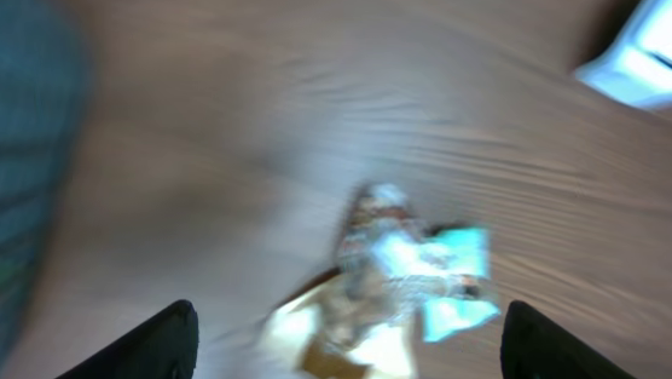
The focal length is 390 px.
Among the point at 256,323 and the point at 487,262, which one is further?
the point at 487,262

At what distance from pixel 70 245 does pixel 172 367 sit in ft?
1.204

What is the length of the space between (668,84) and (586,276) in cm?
23.3

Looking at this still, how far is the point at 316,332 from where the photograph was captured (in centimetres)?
40.5

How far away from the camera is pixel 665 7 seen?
1.212ft

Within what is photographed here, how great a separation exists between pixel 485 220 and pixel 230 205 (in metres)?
0.281

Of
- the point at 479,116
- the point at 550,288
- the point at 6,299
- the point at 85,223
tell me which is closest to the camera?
the point at 6,299

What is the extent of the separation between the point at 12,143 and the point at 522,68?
1.566 ft

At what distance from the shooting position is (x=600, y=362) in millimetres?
64

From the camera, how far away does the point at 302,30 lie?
0.392m

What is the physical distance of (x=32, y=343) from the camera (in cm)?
38.1

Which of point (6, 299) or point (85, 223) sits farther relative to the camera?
point (85, 223)

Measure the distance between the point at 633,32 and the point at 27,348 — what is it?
2.210ft

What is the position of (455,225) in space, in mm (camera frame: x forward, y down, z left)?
(438, 41, -134)

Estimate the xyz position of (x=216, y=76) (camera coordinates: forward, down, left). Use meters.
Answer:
(0.384, -0.110, 0.116)

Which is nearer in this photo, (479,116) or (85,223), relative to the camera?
(85,223)

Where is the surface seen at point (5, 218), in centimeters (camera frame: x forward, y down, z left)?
(28.8, 2.1, 24.0)

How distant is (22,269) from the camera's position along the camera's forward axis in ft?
1.131

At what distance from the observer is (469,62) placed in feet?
1.389

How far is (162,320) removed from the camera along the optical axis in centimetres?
8.1

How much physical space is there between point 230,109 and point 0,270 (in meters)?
0.223

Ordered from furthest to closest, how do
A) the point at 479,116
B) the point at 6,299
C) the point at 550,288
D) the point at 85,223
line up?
the point at 550,288 > the point at 479,116 > the point at 85,223 > the point at 6,299

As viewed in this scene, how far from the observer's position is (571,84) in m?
0.445
